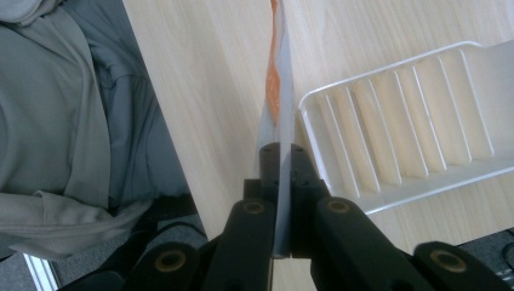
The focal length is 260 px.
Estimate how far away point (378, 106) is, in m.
0.303
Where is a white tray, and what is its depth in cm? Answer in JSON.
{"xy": [407, 124], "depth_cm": 29.7}
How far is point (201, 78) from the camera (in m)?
0.364
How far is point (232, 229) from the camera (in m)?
0.064
